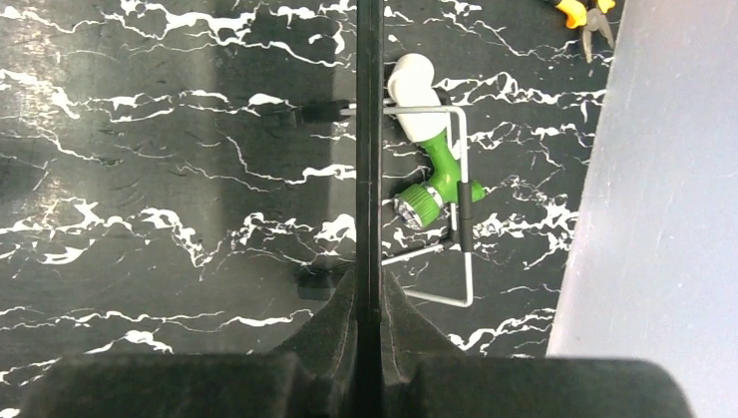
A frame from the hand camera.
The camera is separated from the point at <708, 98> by 37 cm.
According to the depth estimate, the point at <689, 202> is 39 cm from the camera.
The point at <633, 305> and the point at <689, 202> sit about 12 cm from each other.
